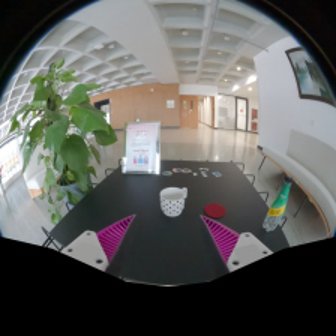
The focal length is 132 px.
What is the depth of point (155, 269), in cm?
25.8
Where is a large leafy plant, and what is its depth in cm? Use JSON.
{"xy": [60, 128], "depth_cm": 37.7}
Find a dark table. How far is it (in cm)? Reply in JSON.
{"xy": [150, 248], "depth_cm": 32.5}
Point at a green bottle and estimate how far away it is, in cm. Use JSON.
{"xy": [276, 206], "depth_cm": 29.3}
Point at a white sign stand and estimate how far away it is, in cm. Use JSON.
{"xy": [143, 147], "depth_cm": 81.0}
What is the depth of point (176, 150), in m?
3.331
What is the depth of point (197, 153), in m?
3.076
